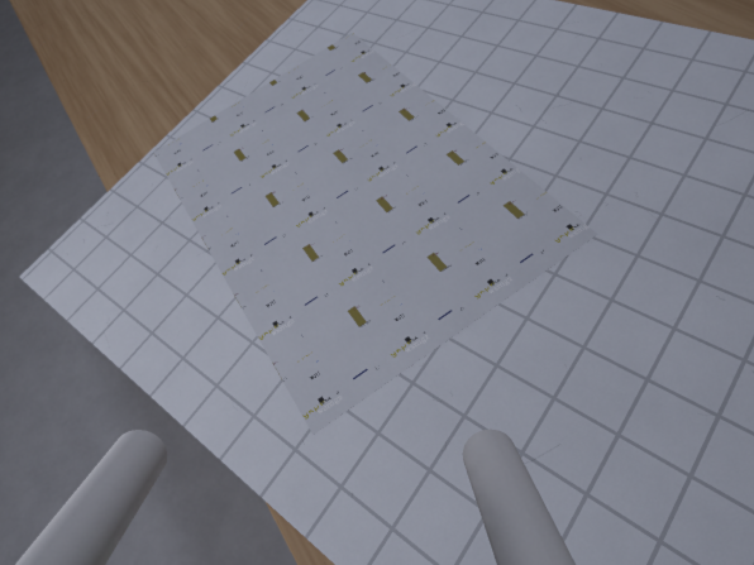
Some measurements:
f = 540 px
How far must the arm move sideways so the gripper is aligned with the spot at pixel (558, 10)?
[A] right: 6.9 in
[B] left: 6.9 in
A

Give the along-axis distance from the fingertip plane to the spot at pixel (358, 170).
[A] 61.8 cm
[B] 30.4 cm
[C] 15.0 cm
B

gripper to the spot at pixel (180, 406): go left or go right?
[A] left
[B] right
A

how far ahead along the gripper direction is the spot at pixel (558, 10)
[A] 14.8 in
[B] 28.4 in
A

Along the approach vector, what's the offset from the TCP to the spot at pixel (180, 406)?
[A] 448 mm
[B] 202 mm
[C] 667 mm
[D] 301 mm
B

